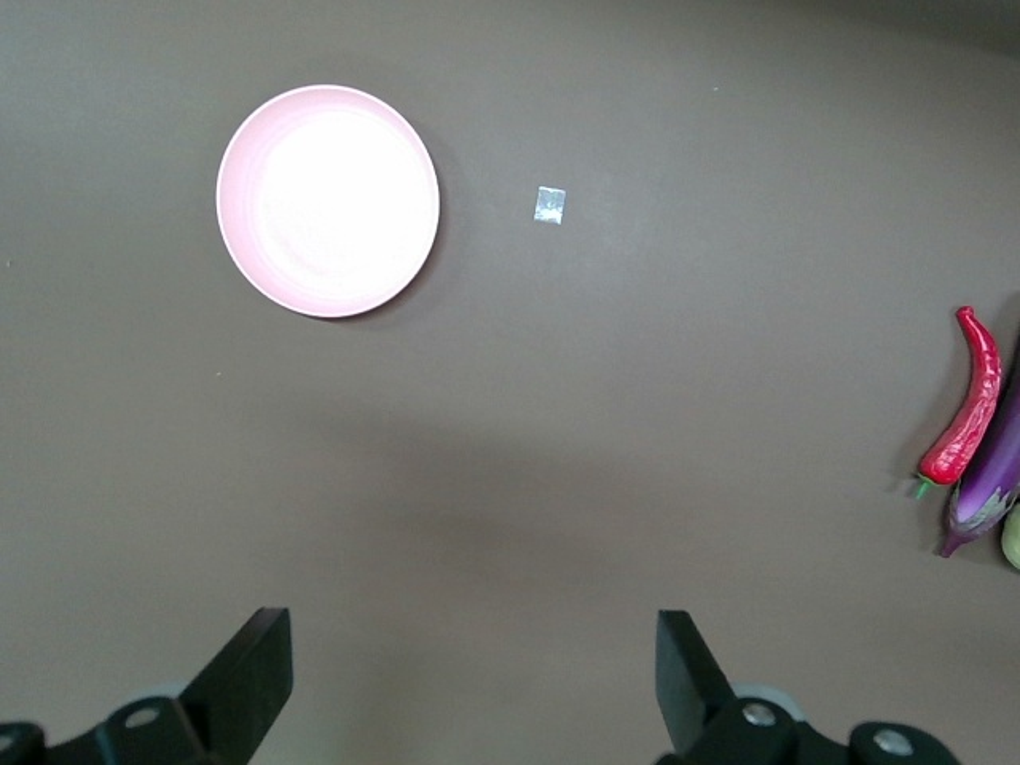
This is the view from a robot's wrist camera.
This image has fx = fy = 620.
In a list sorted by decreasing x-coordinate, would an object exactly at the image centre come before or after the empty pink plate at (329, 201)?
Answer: before
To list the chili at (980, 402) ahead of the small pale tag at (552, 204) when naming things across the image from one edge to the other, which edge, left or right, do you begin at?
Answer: right
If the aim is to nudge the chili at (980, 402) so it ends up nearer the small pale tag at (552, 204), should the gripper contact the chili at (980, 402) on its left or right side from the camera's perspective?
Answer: right
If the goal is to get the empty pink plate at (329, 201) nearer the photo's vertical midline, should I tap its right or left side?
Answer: left
